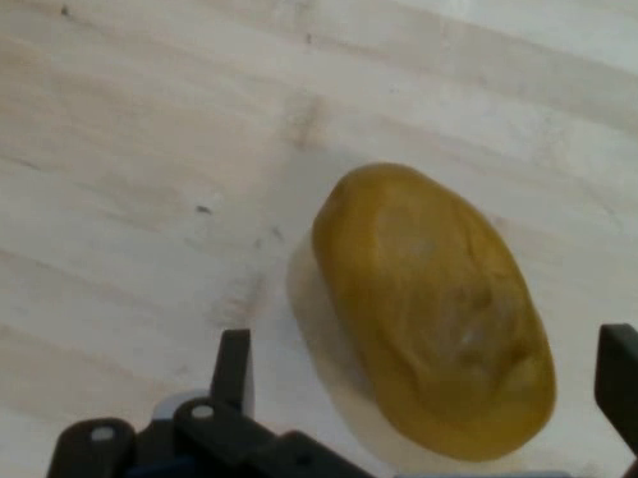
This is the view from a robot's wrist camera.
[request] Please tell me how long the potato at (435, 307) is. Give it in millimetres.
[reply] About 93 mm, I think.
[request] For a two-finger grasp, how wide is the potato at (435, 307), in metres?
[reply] Looks like 0.052 m.
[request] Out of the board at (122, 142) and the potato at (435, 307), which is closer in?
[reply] The potato is closer.
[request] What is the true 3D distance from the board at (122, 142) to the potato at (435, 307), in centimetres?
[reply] It comes to 13.7 cm.
